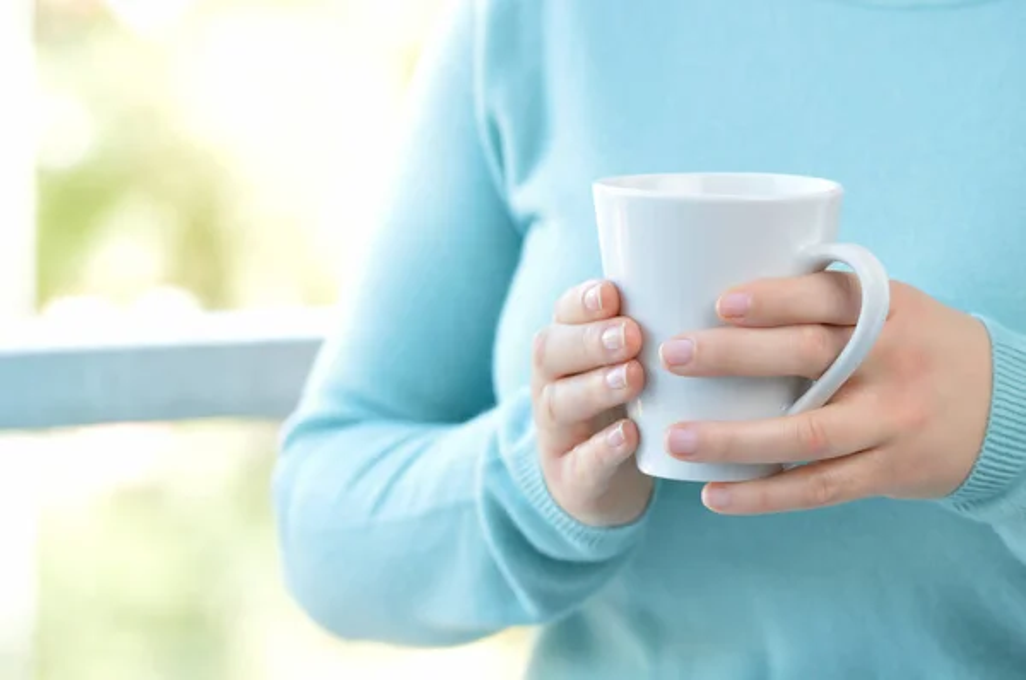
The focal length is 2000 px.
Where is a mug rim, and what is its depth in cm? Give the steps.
Location: (669, 193)
Edges: (592, 185), (843, 190)
Size in the image = √((843 - 592)² + (190 - 185)²) = 251 px
True size ≈ 9.1 cm
Depth = focal length × true size / size in the image = 2000 × 9.1 / 251 = 72.5 cm
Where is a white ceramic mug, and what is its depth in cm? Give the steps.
Location: (707, 262)
Edges: (707, 480), (731, 173)
Size in the image = √((731 - 707)² + (480 - 173)²) = 308 px
True size ≈ 10.7 cm
Depth = focal length × true size / size in the image = 2000 × 10.7 / 308 = 69.5 cm
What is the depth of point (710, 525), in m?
0.884
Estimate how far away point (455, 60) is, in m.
0.960
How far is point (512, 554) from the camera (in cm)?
88.4
